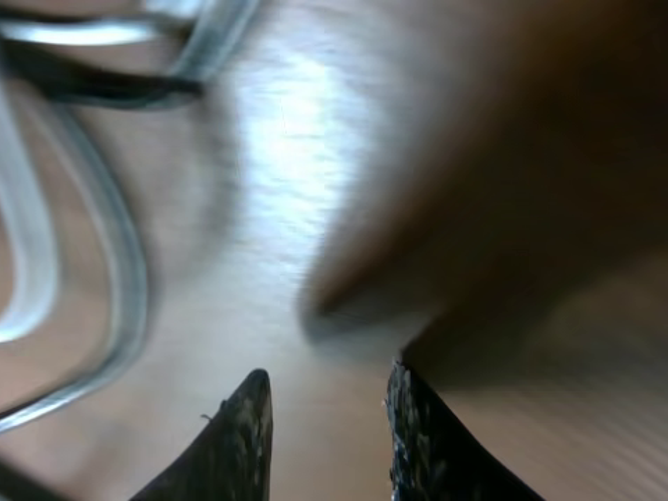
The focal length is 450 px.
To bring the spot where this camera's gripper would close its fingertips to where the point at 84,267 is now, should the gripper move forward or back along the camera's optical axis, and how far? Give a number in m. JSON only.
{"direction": "forward", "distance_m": 0.021}

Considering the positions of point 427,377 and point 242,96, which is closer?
point 242,96

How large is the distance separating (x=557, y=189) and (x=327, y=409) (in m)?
0.08

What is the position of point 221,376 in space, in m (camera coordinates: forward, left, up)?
(0.125, 0.031, -0.035)

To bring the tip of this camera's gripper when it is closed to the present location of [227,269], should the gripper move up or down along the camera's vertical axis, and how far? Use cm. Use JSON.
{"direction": "up", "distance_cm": 3.0}

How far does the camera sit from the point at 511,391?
89 millimetres

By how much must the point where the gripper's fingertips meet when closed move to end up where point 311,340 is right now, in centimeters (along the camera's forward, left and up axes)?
(0.6, 0.2, 1.4)

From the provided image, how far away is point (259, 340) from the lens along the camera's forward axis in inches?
4.24

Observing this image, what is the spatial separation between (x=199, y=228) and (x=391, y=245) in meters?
0.04

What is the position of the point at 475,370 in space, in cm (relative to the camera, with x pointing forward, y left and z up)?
(8.9, -2.7, -2.3)

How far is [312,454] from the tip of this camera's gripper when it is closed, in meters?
0.05

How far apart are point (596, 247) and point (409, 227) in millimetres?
27

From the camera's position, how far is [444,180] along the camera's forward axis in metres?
0.07

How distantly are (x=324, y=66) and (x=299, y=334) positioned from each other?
0.06m

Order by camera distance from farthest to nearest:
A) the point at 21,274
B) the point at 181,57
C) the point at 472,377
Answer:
the point at 21,274 > the point at 472,377 > the point at 181,57

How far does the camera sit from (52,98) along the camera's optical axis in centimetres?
8.3

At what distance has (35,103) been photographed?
0.279 ft

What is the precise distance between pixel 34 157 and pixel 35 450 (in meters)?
0.22

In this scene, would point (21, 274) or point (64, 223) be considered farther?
point (21, 274)

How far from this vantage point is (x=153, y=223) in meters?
0.10

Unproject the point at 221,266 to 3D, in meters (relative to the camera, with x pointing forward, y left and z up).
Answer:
(0.096, 0.024, -0.003)

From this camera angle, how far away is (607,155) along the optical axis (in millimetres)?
57

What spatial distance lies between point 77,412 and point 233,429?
0.15m

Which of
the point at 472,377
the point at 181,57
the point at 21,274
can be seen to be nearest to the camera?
the point at 181,57

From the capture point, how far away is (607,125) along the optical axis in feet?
0.18

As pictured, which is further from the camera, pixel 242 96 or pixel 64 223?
pixel 64 223

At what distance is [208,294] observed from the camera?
4.09 inches
